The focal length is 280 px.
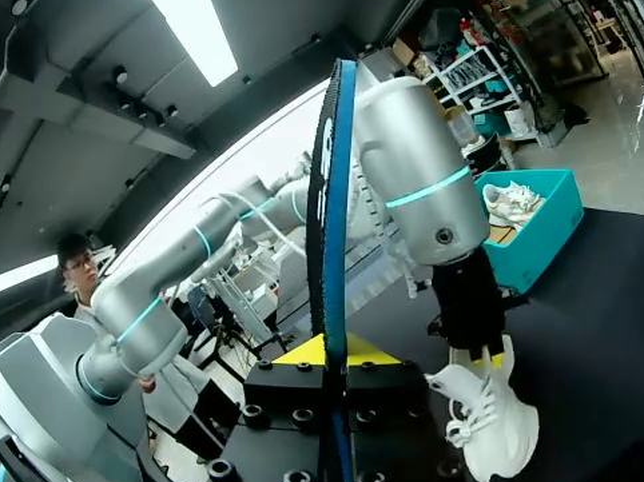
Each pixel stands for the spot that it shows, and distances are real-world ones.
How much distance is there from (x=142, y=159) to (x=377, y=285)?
188.32 inches

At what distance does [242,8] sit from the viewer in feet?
7.72

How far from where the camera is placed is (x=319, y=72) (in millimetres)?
4449

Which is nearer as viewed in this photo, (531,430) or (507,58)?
(531,430)

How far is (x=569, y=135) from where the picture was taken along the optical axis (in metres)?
2.12

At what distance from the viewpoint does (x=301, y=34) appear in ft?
12.35

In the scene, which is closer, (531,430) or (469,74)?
(531,430)

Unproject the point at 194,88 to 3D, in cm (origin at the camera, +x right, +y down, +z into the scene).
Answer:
(-189.7, -218.9, 335.7)

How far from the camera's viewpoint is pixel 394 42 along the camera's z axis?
155.11 inches

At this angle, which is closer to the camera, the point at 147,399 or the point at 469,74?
the point at 147,399

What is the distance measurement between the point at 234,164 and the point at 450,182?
4872 mm

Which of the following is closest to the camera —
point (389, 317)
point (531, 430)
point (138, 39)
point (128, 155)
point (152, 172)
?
point (531, 430)

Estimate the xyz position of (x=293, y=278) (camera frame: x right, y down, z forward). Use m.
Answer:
(-0.199, 0.259, 1.926)

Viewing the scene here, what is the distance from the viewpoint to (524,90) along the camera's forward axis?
2210 millimetres

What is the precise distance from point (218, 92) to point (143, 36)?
2.29 m

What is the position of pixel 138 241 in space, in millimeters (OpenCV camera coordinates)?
(-3517, 30, 4544)

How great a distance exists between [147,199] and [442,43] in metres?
5.43

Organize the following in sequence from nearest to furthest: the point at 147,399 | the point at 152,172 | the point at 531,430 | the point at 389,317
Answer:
the point at 531,430, the point at 389,317, the point at 147,399, the point at 152,172

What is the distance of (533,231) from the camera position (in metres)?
0.46

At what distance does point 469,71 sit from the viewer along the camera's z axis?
2768 mm

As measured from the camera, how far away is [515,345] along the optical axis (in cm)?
41.6

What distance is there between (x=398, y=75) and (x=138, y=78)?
440.6 centimetres

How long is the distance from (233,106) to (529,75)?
460.4 cm
